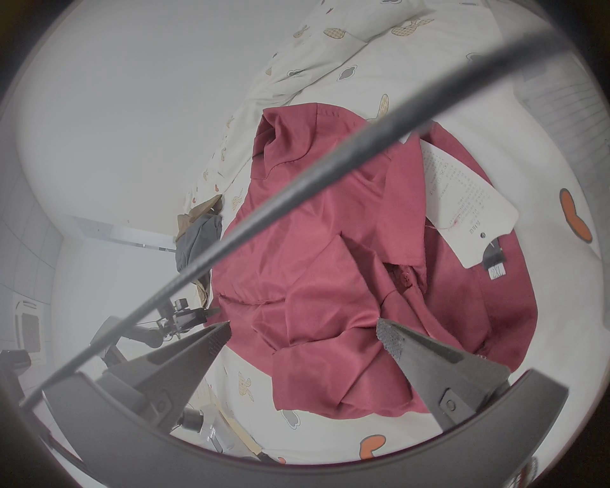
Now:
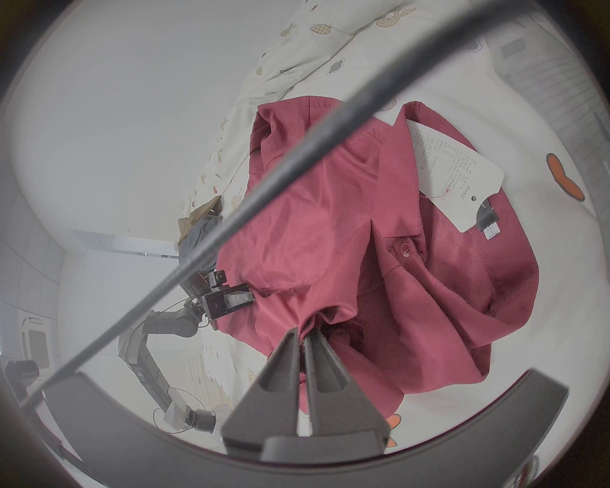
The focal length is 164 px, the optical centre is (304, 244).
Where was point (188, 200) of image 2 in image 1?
[189, 196]
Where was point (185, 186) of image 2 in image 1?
[187, 182]
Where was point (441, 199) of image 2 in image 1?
[448, 230]
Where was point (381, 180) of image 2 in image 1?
[386, 201]
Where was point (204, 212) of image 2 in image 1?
[203, 210]
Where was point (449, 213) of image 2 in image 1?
[455, 246]
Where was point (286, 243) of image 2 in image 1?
[283, 254]
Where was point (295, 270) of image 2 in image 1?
[291, 284]
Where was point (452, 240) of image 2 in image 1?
[454, 275]
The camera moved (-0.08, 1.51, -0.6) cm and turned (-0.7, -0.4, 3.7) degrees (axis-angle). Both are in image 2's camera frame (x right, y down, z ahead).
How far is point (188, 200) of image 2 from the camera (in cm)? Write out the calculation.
Same point in image 1: (189, 196)
Lens distortion: too large to triangulate
Depth by eye ≈ 111.1 cm
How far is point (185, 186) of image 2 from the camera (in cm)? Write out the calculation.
Same point in image 1: (187, 182)
Lens distortion: too large to triangulate
Depth by eye ≈ 114.3 cm
